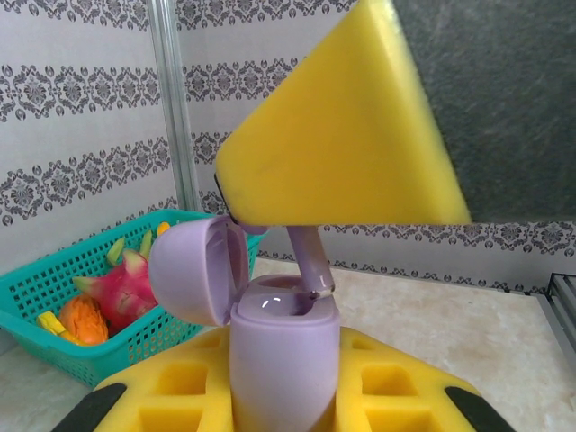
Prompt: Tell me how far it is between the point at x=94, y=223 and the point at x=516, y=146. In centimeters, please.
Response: 66.5cm

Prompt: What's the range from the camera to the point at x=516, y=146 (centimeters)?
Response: 4.8cm

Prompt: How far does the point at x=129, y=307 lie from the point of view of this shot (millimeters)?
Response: 456mm

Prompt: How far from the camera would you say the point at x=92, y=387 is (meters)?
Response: 0.413m

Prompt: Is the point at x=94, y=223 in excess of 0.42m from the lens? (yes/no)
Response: yes

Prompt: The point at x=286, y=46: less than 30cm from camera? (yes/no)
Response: no

